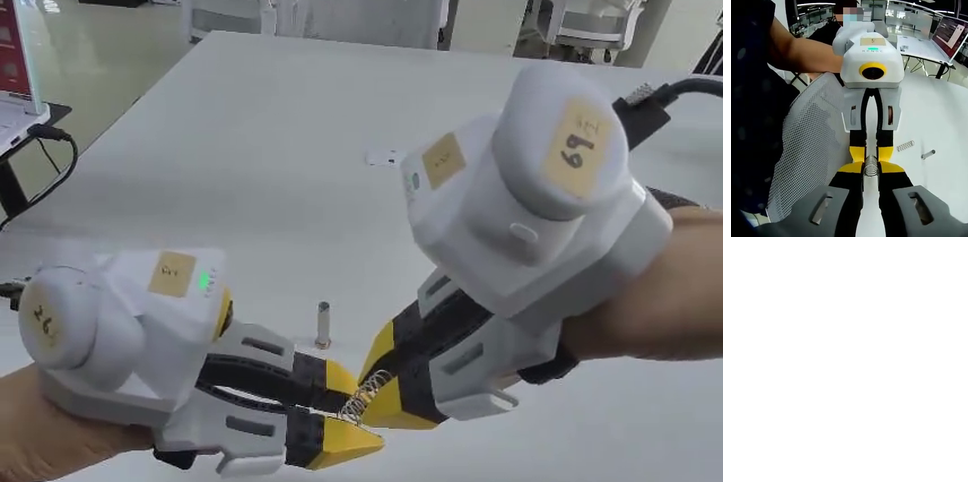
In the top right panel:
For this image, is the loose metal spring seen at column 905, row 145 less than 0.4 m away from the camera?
yes
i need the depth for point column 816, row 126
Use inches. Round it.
Approximately 9 in.
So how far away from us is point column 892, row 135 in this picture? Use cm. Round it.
It's roughly 13 cm from the lens.
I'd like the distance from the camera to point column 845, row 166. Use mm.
97 mm or so.
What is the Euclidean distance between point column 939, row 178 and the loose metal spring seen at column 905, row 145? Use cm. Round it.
Approximately 16 cm.
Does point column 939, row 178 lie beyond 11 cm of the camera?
yes
